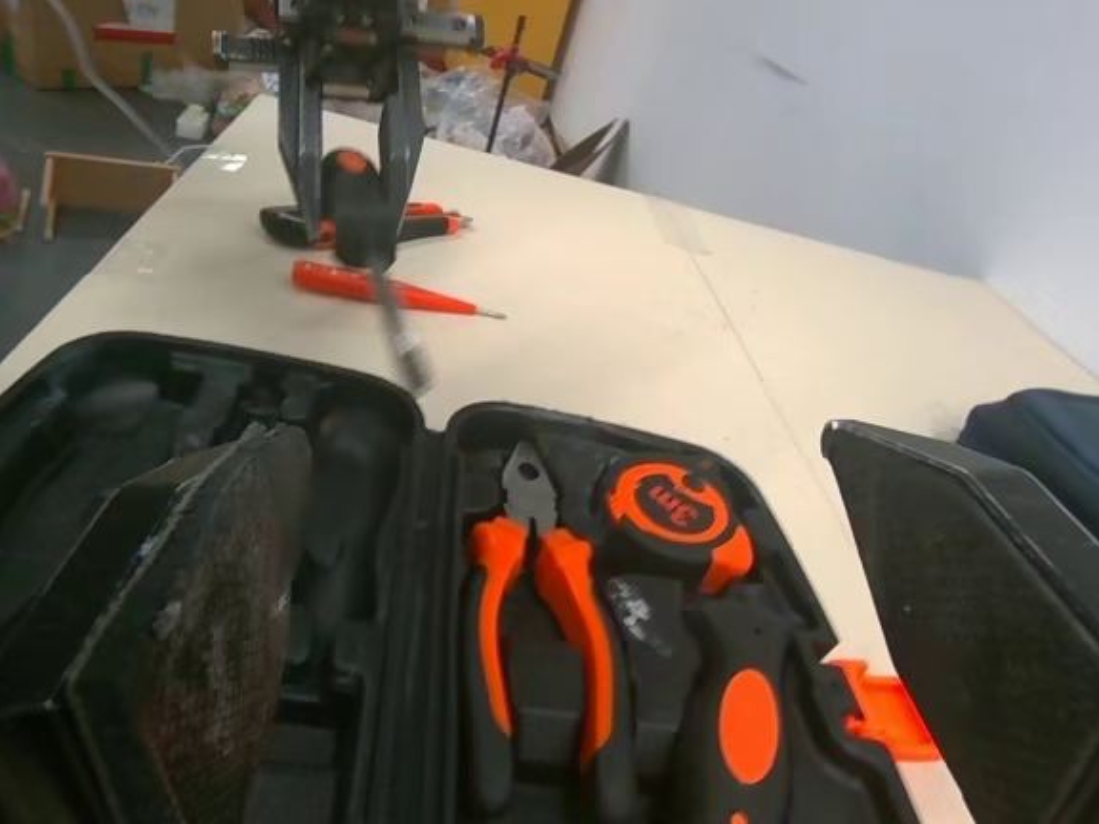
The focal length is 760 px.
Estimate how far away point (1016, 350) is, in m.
0.647
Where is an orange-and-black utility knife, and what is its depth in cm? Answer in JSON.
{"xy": [733, 758], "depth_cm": 20.7}
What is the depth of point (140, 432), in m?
0.278
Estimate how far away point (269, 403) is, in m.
0.296
